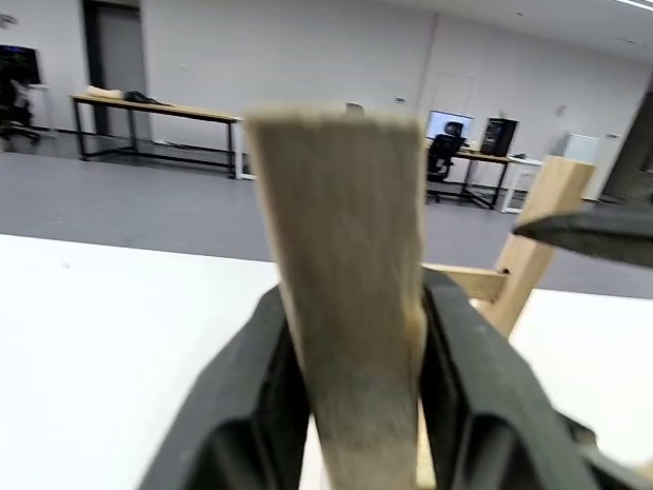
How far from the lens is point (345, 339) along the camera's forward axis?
61 mm

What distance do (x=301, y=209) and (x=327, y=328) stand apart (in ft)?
0.07

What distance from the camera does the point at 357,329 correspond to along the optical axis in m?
0.06

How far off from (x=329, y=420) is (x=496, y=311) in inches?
9.26

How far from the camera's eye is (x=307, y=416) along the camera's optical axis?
73mm

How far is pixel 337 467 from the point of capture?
7.5 centimetres

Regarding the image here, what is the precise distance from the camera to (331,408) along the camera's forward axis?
67 mm

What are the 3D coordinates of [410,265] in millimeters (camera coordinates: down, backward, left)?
(4, -56, -15)

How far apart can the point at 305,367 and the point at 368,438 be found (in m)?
0.03

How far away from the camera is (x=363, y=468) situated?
0.07 meters

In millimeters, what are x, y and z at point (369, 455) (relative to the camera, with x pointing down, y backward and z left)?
(50, -73, -10)

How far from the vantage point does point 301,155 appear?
52mm

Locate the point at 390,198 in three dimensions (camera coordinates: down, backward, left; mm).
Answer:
(-8, -54, -11)

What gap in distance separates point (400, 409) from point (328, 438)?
0.02m

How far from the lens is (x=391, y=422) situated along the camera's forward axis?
0.225ft

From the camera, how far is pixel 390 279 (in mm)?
57
